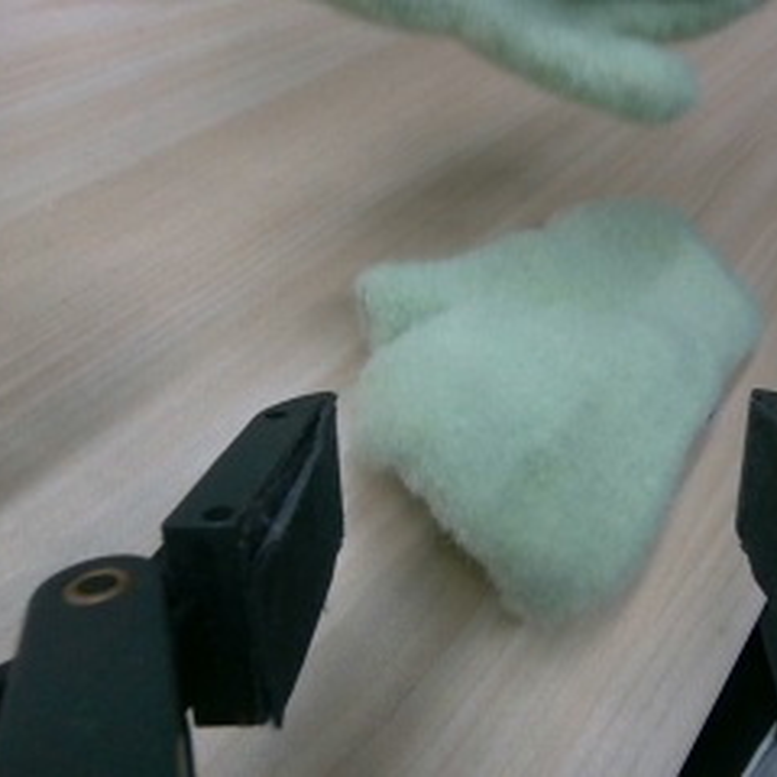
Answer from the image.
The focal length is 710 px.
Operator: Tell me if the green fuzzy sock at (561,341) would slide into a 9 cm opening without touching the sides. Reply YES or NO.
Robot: YES
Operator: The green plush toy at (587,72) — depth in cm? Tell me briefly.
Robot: Roughly 15.0 cm.
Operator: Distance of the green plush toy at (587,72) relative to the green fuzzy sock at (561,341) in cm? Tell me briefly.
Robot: 5.8 cm or so.
